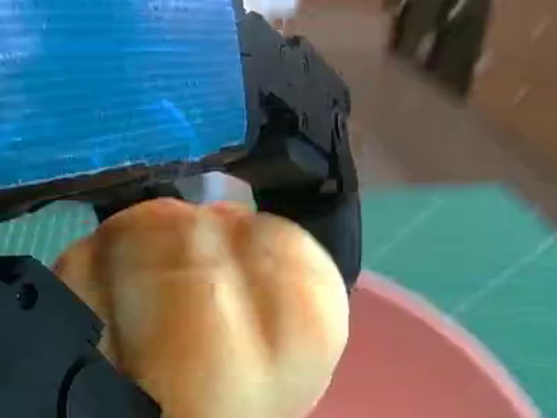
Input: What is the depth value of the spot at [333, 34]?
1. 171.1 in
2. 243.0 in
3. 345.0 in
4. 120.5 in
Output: 4
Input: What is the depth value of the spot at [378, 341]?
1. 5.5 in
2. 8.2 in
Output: 2
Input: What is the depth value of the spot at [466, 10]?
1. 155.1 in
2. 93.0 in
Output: 2
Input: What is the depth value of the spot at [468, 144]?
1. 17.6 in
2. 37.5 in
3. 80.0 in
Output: 3
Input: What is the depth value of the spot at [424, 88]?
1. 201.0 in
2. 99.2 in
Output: 2
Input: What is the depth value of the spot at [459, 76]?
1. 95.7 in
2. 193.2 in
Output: 1
